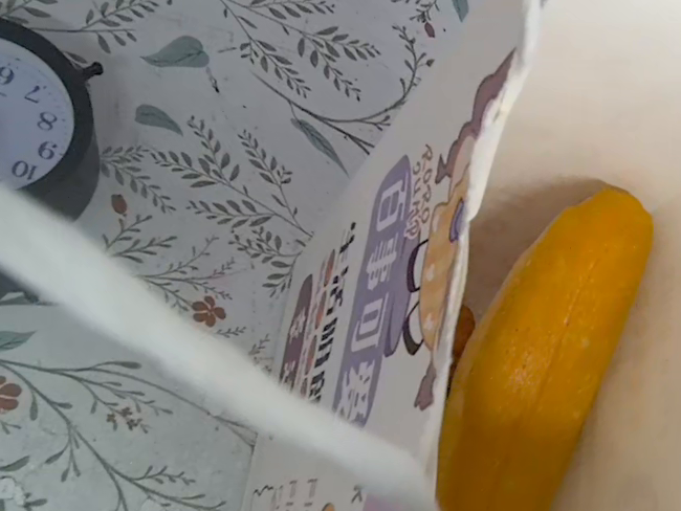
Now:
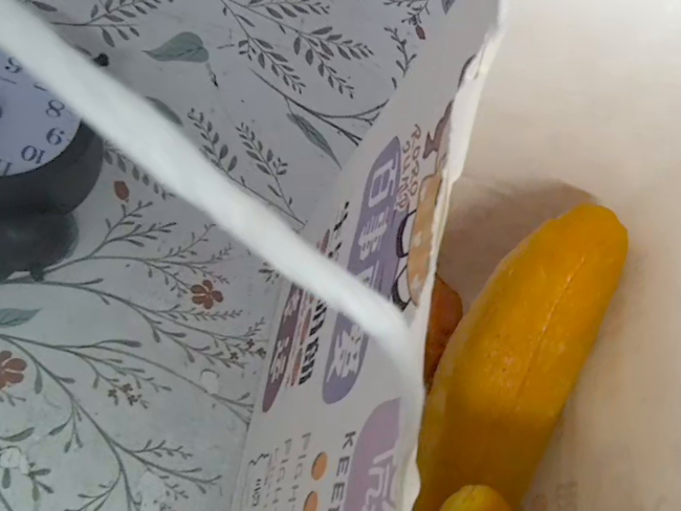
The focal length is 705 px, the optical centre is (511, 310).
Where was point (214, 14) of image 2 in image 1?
[214, 16]
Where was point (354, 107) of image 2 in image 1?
[362, 110]
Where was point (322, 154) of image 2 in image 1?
[328, 161]
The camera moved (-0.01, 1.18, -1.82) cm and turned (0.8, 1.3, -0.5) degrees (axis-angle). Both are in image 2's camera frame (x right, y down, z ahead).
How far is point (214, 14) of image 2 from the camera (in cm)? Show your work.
Match in image 1: (214, 16)
Lens distortion: small, but non-square pixels can throw off triangulation
Depth ≈ 40.6 cm
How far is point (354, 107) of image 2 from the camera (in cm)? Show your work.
Match in image 1: (362, 110)
Lens distortion: small, but non-square pixels can throw off triangulation
Depth ≈ 43.3 cm
